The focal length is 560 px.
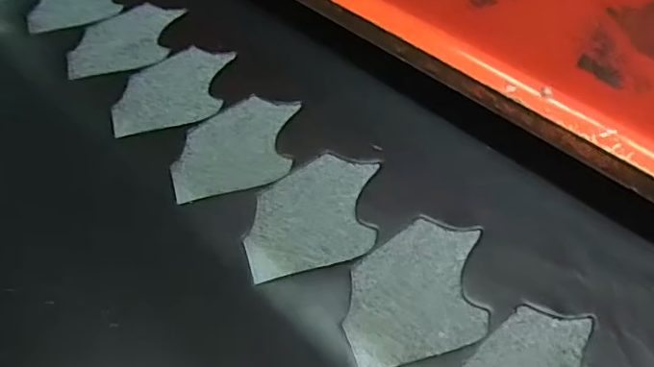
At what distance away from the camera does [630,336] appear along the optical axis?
1.286ft

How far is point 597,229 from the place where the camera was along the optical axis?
446mm

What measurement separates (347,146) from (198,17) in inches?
9.59

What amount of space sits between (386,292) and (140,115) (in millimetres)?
286

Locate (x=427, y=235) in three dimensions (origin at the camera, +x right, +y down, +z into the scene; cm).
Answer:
(8.1, 4.2, 44.9)

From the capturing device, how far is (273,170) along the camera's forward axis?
493 mm

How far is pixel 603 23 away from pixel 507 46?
7.9 cm

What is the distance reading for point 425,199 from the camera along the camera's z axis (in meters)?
0.469

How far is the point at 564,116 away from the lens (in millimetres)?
433

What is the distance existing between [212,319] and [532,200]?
27.7cm

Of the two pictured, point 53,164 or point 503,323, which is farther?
point 53,164

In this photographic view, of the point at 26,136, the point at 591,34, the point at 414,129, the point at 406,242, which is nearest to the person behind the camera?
the point at 591,34

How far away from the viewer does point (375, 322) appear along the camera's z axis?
40.5 cm

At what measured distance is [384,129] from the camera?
509 mm

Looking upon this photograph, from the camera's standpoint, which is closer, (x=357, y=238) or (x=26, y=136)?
(x=357, y=238)

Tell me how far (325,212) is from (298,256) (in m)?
0.047

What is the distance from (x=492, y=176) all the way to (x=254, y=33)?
28.9cm

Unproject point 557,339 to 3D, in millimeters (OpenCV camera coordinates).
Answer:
(164, 111, 396)

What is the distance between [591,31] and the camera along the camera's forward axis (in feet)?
1.286

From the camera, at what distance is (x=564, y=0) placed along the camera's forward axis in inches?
15.50

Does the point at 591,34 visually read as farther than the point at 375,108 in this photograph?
No

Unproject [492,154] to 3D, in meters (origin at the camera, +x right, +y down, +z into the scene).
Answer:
(0.148, -0.026, 0.495)

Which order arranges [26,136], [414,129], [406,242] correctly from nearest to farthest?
[406,242]
[414,129]
[26,136]
